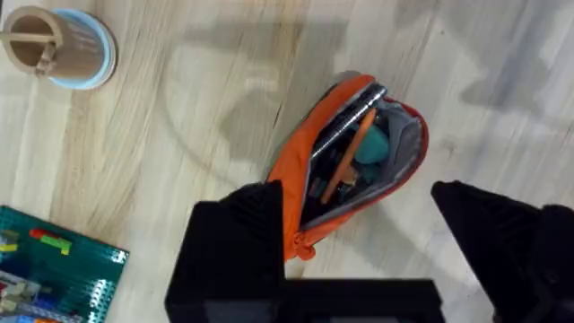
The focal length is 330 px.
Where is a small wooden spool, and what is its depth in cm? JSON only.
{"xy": [58, 49], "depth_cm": 28.6}
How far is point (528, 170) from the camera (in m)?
0.396
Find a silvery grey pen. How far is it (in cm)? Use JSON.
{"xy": [345, 121], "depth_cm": 33.0}
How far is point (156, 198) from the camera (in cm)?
39.5
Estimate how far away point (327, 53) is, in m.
0.364
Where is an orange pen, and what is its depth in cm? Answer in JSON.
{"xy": [345, 161], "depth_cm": 34.3}
